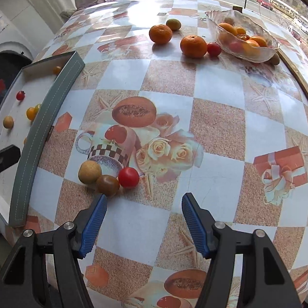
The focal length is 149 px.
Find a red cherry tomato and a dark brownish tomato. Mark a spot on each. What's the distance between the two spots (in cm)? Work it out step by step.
Red cherry tomato: at (128, 177), depth ≈ 13.5 cm
Dark brownish tomato: at (107, 185), depth ≈ 13.6 cm
Offset across the image ≈ 2.1 cm
Depth offset = 13.6 - 13.5 = 0.1 cm
Total distance = √(offset across the image² + depth offset²) = √(2.1² + 0.1²) = 2.1 cm
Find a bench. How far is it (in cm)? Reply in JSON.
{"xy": [220, 128], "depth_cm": 14.4}
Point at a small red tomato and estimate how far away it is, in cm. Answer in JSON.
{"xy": [214, 49], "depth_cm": 15.2}
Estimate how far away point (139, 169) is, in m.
0.15
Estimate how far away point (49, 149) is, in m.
0.18
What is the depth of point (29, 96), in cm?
22.5
